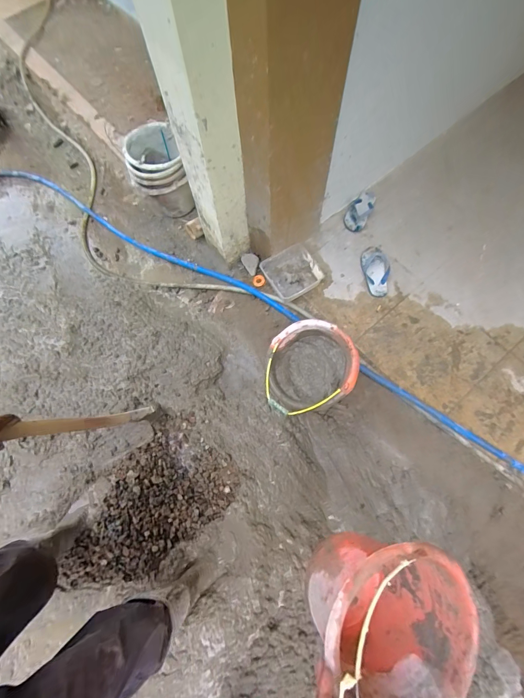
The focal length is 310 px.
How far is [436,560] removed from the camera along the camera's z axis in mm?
541

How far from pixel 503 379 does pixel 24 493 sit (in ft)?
5.744

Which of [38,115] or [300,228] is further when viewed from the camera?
[38,115]

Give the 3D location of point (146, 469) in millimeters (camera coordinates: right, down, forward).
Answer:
(-385, 405, 1055)

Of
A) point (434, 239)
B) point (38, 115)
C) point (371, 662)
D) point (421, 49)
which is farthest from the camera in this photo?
point (38, 115)

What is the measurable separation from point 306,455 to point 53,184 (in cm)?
193.7

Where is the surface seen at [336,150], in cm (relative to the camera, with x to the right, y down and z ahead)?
(26.8, -70.8, 112.3)

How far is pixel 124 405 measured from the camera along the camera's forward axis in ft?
3.652

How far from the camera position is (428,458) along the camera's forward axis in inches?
42.76

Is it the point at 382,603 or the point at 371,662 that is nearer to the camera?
the point at 371,662

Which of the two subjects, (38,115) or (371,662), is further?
(38,115)

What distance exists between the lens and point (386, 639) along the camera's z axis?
0.629 m

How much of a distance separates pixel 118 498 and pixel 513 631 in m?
1.259

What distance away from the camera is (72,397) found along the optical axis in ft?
3.907

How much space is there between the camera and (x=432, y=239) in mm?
1428

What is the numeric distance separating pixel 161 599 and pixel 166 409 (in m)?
0.577

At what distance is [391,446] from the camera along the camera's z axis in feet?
3.646

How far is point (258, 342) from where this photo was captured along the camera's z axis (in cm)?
130.1

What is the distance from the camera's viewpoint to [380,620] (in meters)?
0.657

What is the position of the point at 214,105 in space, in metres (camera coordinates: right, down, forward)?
(-0.119, -0.609, 0.787)

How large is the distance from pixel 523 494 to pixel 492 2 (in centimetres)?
157.5

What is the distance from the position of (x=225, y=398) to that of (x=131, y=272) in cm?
77.3

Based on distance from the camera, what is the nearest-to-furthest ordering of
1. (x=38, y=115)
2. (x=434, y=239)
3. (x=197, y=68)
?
(x=197, y=68) → (x=434, y=239) → (x=38, y=115)
